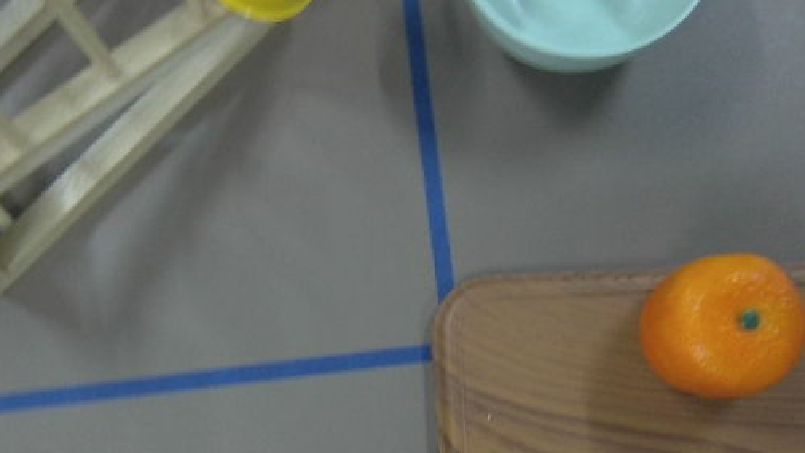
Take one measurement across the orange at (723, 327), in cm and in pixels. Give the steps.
Physical size ≈ 6.9 cm
Edge pixels: (713, 255), (733, 396)
Size in the image = √((733 − 713)² + (396 − 255)²) = 142 px
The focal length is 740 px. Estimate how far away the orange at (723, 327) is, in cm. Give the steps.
Depth = focal length × physical size ÷ size in the image = 740 × 6.9 ÷ 142 = 36.0 cm
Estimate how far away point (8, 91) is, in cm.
44.9
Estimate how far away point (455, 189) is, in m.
0.426
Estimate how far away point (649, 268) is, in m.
0.414
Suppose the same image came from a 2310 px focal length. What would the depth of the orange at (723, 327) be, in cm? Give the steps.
Depth = focal length × physical size ÷ size in the image = 2310 × 6.9 ÷ 142 = 112.2 cm
